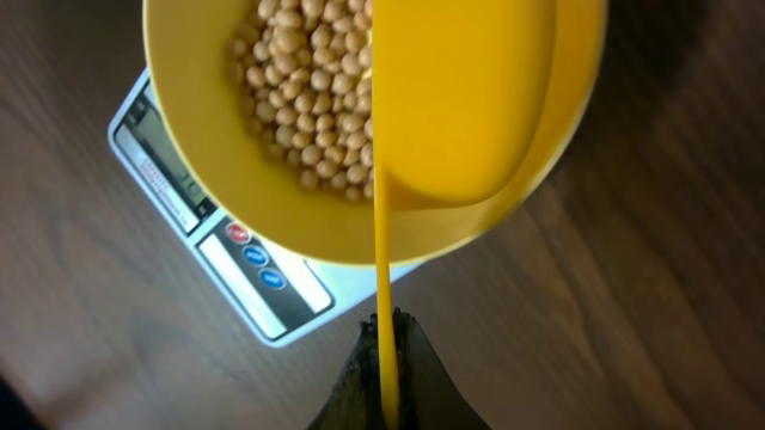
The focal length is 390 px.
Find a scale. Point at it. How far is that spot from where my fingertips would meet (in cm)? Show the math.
Where the fingertips would meet: pixel (378, 355), depth ~ 9.5 cm
Scale: pixel (288, 292), depth ~ 19.7 cm
Forward = object depth - fingertip depth = 19.7 - 9.5 = 10.2 cm
Right of the fingertips ~ -4.6 cm
Down from the fingertips ~ 0.5 cm
Straight-line distance = sqrt(forward**2 + right**2 + down**2) = sqrt(10.2**2 + (-4.6)**2 + 0.5**2) = 11.2 cm
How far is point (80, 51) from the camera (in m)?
0.217
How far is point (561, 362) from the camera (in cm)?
19.0
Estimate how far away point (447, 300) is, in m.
0.197
